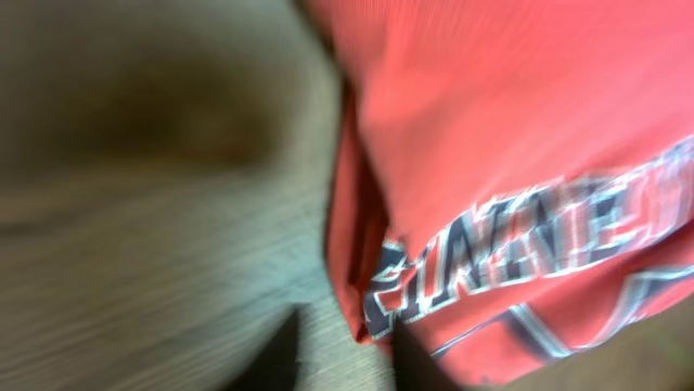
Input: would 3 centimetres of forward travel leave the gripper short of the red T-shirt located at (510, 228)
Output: Yes
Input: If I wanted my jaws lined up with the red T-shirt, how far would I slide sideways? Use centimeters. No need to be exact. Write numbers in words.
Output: Right: seven centimetres
